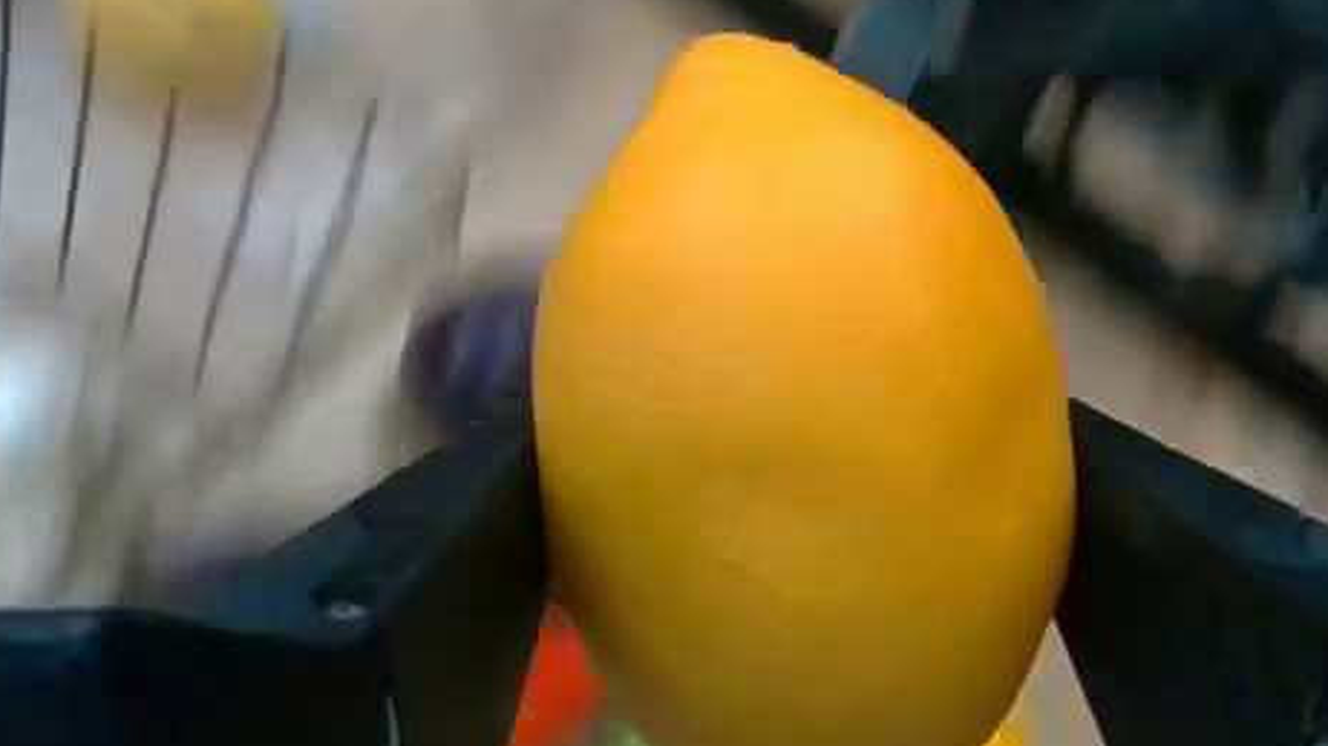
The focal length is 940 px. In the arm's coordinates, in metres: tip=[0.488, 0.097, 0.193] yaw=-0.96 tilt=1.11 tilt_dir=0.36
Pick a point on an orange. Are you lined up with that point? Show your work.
Orange: pixel (793, 416)
Where the gripper would land, going straight down: (794, 441)
Gap right in the image ≈ -0.016 m
Gap up in the image ≈ -0.014 m (as if seen from straight overhead; perspective puts the point's pixel above the landing spot)
Image right, in the arm's axes = (cos(yaw), sin(yaw)) = (cos(-0.96), sin(-0.96)) = (0.574, -0.819)
Image up, in the arm's axes = (-sin(yaw), cos(yaw)) = (0.819, 0.574)
Move = gap right × image right + gap up × image up = -0.016 × (0.574, -0.819) + (-0.014) × (0.819, 0.574) = (-0.021, 0.005) m
Goal = tip + move = (0.488, 0.097) + (-0.021, 0.005) = (0.467, 0.102) m
Length of the move = √((-0.021)² + 0.005²) = 0.022 m
Lined up (within 0.02 m)? 0.022 ≥ 0.02, so no
